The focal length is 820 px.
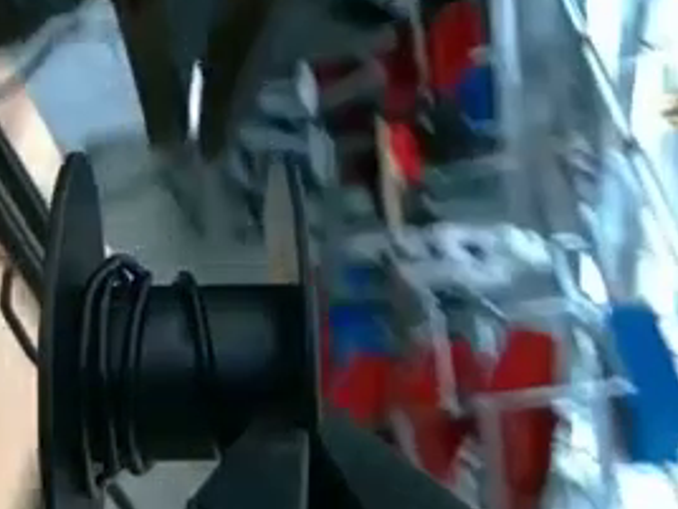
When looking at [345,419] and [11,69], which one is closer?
[345,419]

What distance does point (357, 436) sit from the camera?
9.4cm

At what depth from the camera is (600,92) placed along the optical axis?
540.6cm

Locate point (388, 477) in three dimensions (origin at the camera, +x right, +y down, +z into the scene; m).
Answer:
(0.005, 0.023, 0.083)

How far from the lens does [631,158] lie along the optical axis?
533.0 cm

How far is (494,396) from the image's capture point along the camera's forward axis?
10.454 feet

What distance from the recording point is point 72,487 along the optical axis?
4.51 inches

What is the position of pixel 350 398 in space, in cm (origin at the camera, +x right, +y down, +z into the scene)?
(3.7, 59.2, 335.4)

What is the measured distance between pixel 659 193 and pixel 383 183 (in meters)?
2.003

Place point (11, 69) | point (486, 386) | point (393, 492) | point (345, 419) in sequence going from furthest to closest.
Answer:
point (486, 386) → point (11, 69) → point (345, 419) → point (393, 492)

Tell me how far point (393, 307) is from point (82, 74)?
219.3 centimetres

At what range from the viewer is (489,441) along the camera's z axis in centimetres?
332.2

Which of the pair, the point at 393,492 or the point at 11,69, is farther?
the point at 11,69

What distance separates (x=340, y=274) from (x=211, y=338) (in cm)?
373.9

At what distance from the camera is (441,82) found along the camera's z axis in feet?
16.546

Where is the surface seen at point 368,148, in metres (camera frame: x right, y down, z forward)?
(0.131, -0.534, 4.262)

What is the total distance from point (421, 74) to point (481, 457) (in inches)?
95.60

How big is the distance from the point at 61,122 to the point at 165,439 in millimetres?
1898

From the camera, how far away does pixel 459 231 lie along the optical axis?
3.698 meters

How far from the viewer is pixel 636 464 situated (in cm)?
328.4

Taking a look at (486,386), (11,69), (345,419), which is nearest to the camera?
(345,419)

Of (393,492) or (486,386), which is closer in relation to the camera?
(393,492)

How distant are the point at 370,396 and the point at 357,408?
0.255ft
